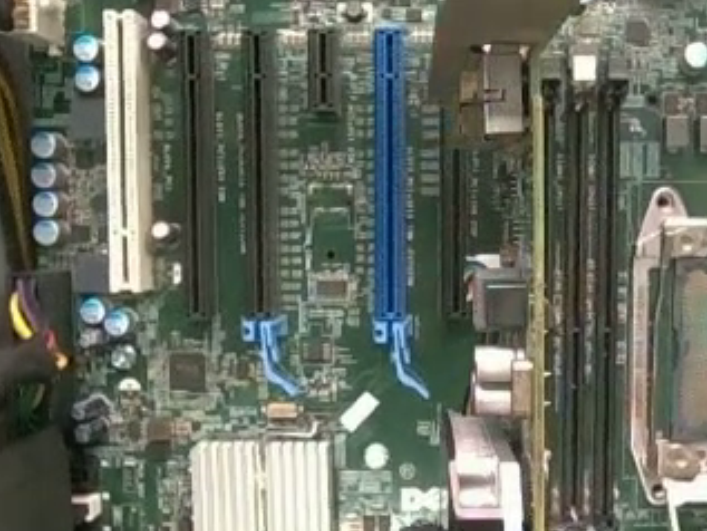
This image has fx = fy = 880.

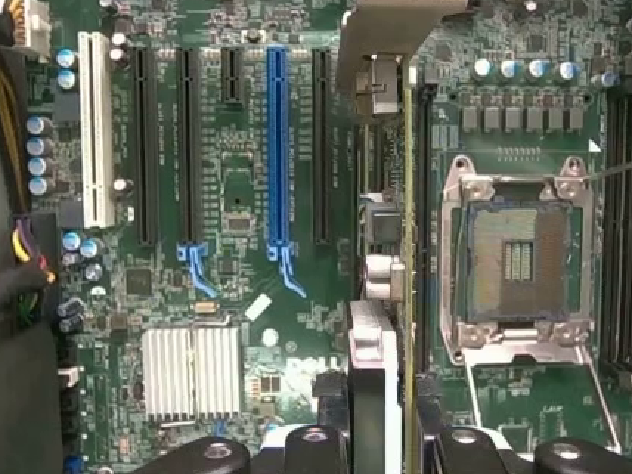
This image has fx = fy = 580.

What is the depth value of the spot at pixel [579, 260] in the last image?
282 millimeters.
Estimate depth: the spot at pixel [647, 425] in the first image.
274 millimeters.
